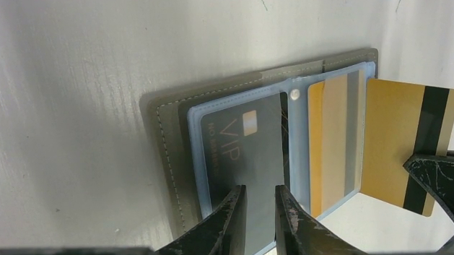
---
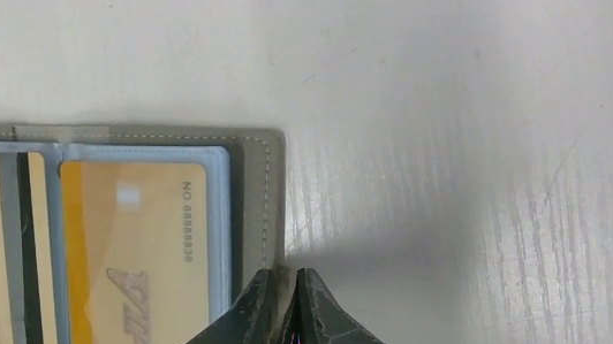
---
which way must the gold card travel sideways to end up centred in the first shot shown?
Left

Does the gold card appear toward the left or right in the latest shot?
Left

